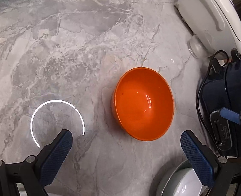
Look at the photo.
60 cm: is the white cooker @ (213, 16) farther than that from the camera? no
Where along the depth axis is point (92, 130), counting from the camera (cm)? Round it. around 20 cm
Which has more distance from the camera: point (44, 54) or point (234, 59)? point (234, 59)
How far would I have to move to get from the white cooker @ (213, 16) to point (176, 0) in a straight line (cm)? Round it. around 23 cm
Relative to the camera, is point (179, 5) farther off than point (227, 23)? yes
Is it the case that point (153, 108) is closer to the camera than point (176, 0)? yes
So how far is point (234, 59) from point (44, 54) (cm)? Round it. around 43 cm
